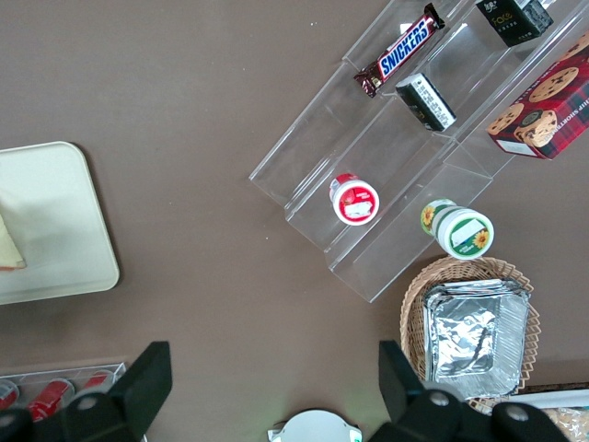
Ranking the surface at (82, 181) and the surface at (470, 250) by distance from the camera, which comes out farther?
the surface at (82, 181)
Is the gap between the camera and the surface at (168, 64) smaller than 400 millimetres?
nope
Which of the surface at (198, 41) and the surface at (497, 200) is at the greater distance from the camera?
the surface at (497, 200)
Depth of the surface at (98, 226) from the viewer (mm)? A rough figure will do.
595 millimetres
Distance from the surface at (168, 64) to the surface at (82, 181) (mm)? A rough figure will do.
227 millimetres
